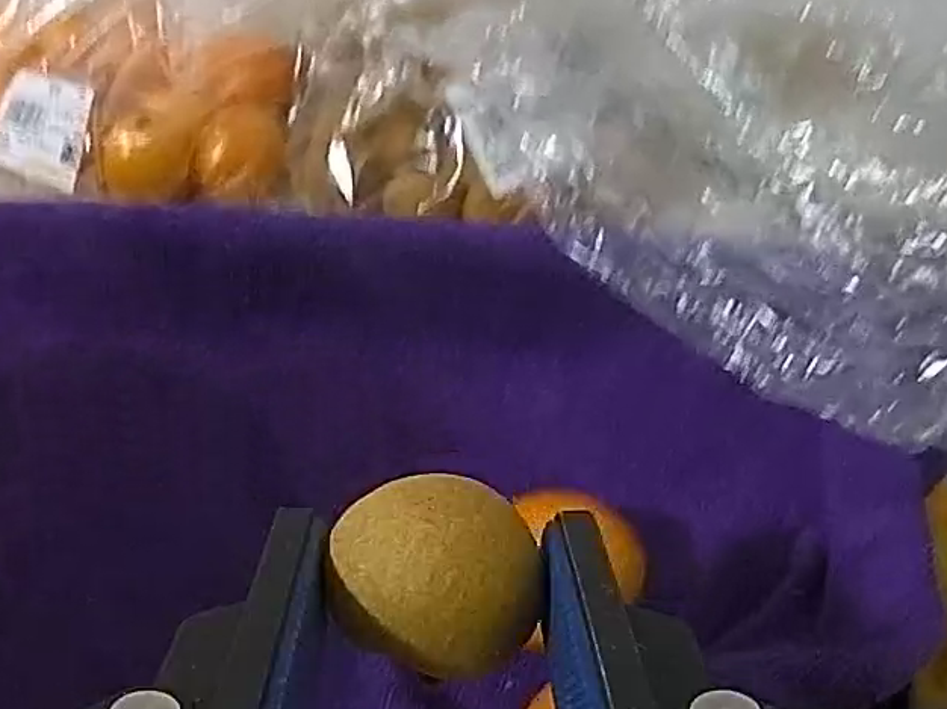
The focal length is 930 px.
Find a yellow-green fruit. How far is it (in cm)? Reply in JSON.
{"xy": [436, 570], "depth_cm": 10.5}
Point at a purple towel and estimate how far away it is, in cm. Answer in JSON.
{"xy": [142, 380], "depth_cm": 25.2}
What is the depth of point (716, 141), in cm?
23.5
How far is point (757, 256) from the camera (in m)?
0.22
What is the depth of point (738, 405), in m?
0.20
